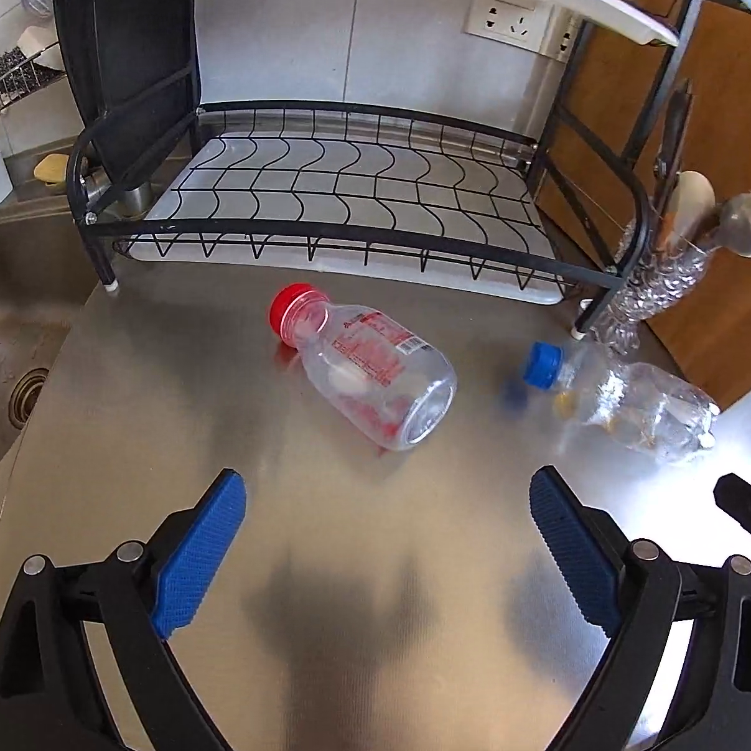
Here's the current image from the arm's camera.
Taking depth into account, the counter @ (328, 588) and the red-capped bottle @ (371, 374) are 11.4 centimetres apart.
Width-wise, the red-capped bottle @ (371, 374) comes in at 5.5 centimetres.
